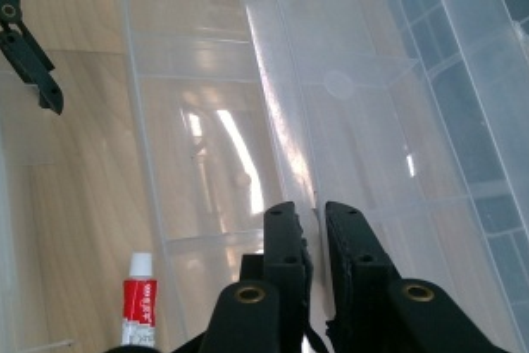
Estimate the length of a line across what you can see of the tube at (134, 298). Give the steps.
Physical size ≈ 1.9 cm
Endpoints: (124, 298), (155, 299)
Size in pixels = √((155 - 124)² + (299 - 298)²) = 31 px
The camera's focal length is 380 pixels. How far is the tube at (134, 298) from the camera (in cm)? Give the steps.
Depth = focal length · physical size / size in pixels = 380 · 1.9 / 31 = 23.3 cm
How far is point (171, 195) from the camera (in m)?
0.286
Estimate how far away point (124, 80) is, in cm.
29.9
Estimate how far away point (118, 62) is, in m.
0.301
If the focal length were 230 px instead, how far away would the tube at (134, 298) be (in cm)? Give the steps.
Depth = focal length · physical size / size in pixels = 230 · 1.9 / 31 = 14.1 cm
